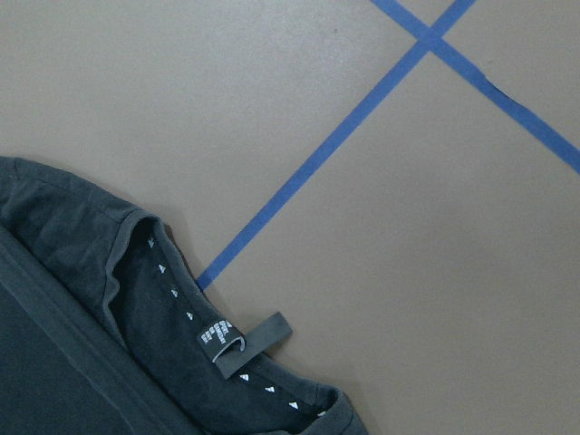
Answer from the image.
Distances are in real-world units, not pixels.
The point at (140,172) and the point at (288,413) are 20.4 cm apart.
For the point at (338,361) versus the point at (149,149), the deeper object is the point at (149,149).
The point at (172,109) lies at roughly 31.6 cm from the camera.
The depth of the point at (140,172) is 32.1 cm.
